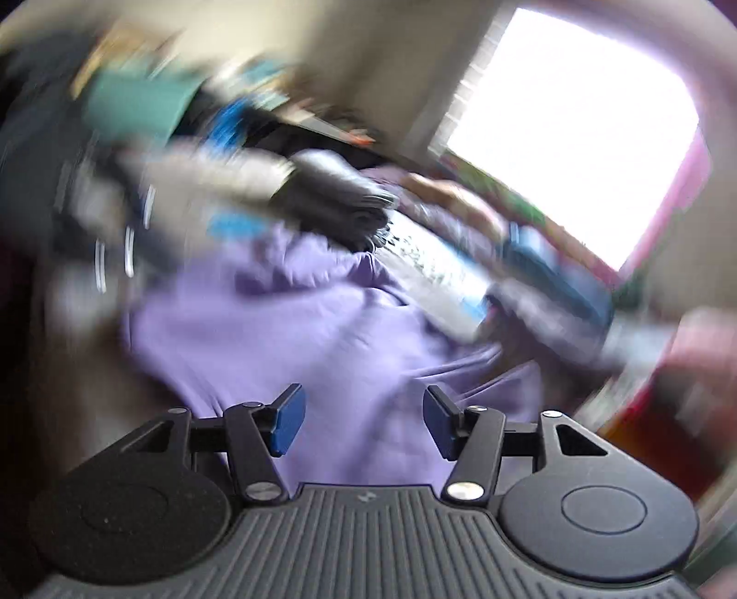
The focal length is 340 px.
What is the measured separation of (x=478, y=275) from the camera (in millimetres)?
1203

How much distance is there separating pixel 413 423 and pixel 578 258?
1.594m

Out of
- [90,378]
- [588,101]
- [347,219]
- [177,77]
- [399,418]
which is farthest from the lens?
[588,101]

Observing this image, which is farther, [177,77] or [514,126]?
[514,126]

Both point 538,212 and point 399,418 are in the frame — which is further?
point 538,212

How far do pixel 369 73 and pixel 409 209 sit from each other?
1366 mm

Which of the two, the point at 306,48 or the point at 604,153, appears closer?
the point at 604,153

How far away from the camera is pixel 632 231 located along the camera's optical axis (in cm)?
140.2

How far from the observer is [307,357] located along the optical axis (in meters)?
0.324

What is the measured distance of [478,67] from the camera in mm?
1521

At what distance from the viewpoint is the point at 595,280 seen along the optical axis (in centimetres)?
144.0

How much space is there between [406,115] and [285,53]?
860mm

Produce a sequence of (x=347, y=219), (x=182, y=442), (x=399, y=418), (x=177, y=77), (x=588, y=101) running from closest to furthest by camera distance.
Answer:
1. (x=182, y=442)
2. (x=399, y=418)
3. (x=347, y=219)
4. (x=177, y=77)
5. (x=588, y=101)

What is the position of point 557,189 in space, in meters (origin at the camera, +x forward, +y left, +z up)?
(1.596, -1.060, 0.670)

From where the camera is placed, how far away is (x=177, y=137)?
116.6 cm

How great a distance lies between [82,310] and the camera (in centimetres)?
22.4

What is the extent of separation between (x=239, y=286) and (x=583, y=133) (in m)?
2.012

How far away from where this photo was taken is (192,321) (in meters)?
0.281

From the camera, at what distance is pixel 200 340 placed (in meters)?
0.273

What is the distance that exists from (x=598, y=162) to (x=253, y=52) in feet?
6.661

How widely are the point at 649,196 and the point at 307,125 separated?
72.66 inches

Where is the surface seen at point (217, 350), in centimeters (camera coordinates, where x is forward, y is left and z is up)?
(27.5, 12.7, -3.4)

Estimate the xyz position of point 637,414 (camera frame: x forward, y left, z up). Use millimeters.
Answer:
(347, -375, -143)
